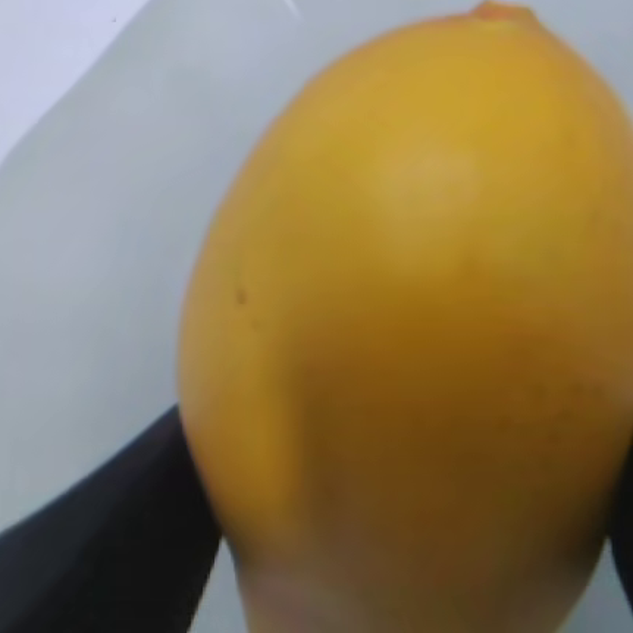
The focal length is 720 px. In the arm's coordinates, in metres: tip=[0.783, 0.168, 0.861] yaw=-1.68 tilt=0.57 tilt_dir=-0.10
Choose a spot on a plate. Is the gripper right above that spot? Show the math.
Plate: pixel (60, 266)
Where the gripper would land: (414, 469)
Error right in the image ≈ -0.083 m
Error up in the image ≈ 0.041 m
Image right, in the arm's axes = (cos(yaw), sin(yaw)) = (cos(-1.68), sin(-1.68)) = (-0.109, -0.994)
Image up, in the arm's axes = (-sin(yaw), cos(yaw)) = (0.994, -0.109)
Move = error right · image right + error up · image up = -0.083 · (-0.109, -0.994) + 0.041 · (0.994, -0.109) = (0.050, 0.078) m
Target = tip + move = (0.783, 0.168) + (0.050, 0.078) = (0.833, 0.246) m
Length of the move = √(0.050² + 0.078²) = 0.093 m
Lined up (within 0.02 m)? 0.093 ≥ 0.02, so no
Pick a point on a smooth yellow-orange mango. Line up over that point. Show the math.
Smooth yellow-orange mango: pixel (419, 325)
Where the gripper would land: (414, 469)
Error right in the image ≈ -0.001 m
Error up in the image ≈ 0.018 m
Image right, in the arm's axes = (cos(yaw), sin(yaw)) = (cos(-1.68), sin(-1.68)) = (-0.109, -0.994)
Image up, in the arm's axes = (-sin(yaw), cos(yaw)) = (0.994, -0.109)
Move = error right · image right + error up · image up = -0.001 · (-0.109, -0.994) + 0.018 · (0.994, -0.109) = (0.018, -0.001) m
Target = tip + move = (0.783, 0.168) + (0.018, -0.001) = (0.801, 0.167) m
Length of the move = √(0.018² + (-0.001)²) = 0.018 m
Already lined up (within 0.02 m)? 0.018 < 0.02, so yes
